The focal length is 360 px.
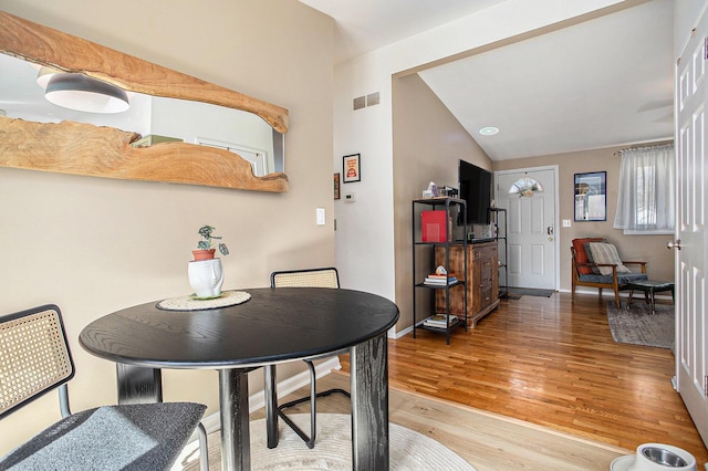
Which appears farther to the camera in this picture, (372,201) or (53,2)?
(372,201)

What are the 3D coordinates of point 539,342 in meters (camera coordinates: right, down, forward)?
(1.65, 0.95, 3.18)

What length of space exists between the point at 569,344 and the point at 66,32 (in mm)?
3846

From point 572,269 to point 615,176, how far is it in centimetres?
156

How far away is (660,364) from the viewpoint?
2596 mm

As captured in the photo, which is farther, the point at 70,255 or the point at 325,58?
the point at 325,58

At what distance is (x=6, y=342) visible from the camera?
0.96 meters

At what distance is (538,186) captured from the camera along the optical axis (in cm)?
570

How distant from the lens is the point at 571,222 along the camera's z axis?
5453 millimetres

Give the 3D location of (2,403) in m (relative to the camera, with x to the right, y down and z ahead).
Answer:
(-0.91, 0.43, 0.92)

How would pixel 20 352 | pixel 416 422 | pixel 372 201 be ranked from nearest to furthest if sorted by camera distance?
pixel 20 352, pixel 416 422, pixel 372 201

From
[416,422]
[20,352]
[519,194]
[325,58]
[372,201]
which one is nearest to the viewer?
[20,352]

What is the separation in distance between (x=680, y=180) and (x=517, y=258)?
161 inches

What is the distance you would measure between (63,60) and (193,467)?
1.70 m

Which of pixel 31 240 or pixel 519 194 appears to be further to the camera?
pixel 519 194

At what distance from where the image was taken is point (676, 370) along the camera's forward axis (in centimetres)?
218

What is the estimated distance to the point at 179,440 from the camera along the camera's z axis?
88 cm

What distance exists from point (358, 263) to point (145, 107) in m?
2.34

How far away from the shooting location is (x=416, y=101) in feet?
12.2

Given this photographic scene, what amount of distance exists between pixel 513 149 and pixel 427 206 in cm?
252

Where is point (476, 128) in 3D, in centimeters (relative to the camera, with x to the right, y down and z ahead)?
(166, -145, 486)

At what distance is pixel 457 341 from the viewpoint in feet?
10.7

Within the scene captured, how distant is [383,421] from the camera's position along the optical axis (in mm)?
1210
